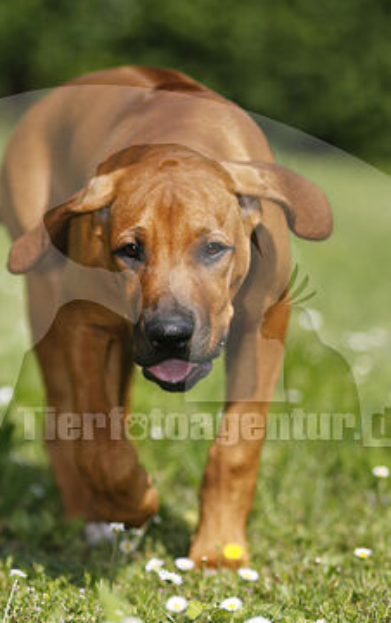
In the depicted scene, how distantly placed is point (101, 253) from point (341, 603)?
103 centimetres

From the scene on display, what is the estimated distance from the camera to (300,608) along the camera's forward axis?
101 inches

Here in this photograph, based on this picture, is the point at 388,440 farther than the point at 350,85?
No

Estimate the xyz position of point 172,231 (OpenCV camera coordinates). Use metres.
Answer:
(-0.05, -0.17, 2.26)

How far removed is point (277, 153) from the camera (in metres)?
2.96

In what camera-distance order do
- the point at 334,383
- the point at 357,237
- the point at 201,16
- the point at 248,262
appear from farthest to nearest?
the point at 201,16
the point at 357,237
the point at 334,383
the point at 248,262

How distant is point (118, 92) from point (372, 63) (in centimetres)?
838

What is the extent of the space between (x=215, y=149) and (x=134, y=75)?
2.12 ft

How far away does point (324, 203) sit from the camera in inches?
100

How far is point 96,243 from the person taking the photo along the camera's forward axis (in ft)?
8.21

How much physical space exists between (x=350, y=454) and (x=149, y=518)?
2.89ft

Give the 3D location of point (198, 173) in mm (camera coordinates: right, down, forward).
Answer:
(5, -302, 2364)

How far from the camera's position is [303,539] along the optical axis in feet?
10.3

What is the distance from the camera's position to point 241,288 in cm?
256

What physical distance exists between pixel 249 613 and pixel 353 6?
9357mm

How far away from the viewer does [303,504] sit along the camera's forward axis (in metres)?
3.37

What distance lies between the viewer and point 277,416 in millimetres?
3581

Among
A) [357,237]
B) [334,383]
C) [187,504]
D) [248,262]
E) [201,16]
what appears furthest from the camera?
[201,16]

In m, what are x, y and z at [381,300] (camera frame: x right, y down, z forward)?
(0.95, -0.06, 5.56)

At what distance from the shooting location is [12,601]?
2.53 metres

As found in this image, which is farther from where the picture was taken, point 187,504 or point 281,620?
point 187,504

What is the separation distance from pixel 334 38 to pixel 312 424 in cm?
772

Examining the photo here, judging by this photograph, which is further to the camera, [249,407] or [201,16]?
[201,16]
